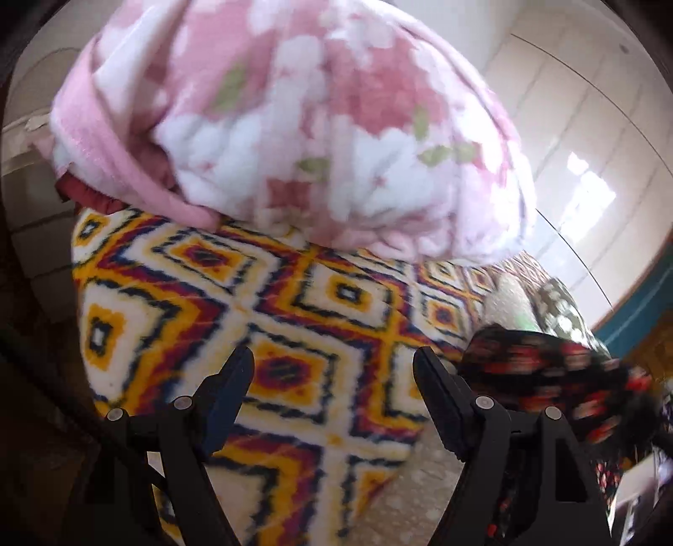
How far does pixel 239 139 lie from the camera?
0.585 ft

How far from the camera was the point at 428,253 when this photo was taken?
0.363 meters

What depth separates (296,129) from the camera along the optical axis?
0.600ft

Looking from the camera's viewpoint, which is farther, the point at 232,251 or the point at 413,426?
the point at 232,251

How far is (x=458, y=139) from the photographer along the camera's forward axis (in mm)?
240

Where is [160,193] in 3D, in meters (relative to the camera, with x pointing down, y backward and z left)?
(-0.080, -0.185, 0.158)

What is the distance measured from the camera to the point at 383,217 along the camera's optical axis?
277 mm

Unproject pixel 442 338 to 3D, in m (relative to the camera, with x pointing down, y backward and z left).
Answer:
(0.069, -0.294, -0.132)

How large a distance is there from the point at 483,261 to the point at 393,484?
449 millimetres

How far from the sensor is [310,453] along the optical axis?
0.146 metres

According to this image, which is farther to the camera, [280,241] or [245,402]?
[280,241]

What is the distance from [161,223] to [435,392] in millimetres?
258

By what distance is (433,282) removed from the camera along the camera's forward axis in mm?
384

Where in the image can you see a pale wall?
(589, 126)

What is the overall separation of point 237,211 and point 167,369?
0.561 feet

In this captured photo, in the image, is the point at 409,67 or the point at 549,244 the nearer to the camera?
the point at 409,67

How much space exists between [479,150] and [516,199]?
141 mm

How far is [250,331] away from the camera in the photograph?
0.191 m
